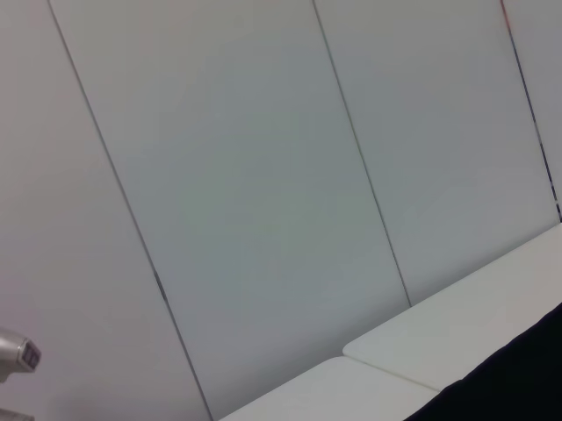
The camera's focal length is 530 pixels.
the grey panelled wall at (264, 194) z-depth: 34.1 inches
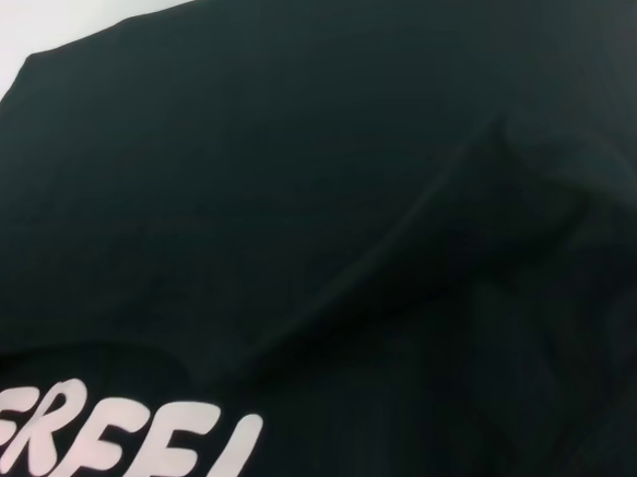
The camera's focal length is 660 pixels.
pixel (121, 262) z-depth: 15.0 inches
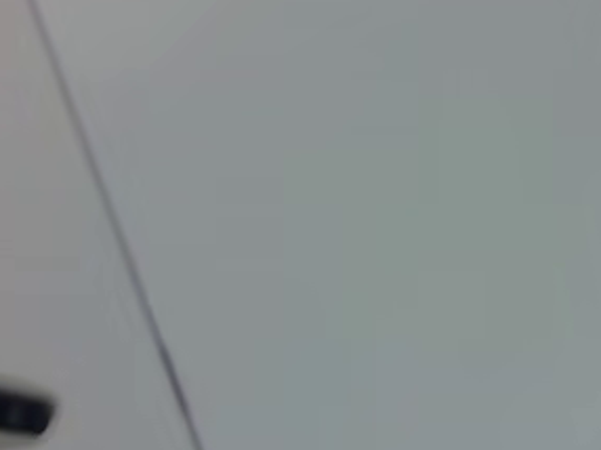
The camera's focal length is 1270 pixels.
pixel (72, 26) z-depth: 31.8 inches
